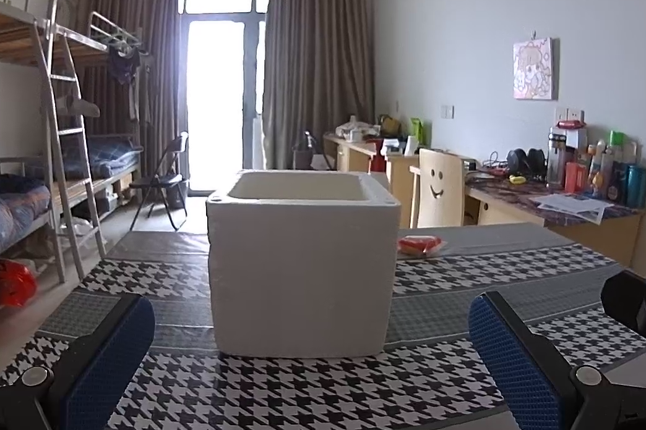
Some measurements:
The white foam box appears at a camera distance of 0.33 m.
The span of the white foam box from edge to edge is 0.17 m.
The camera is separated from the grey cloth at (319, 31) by 3.86 m.
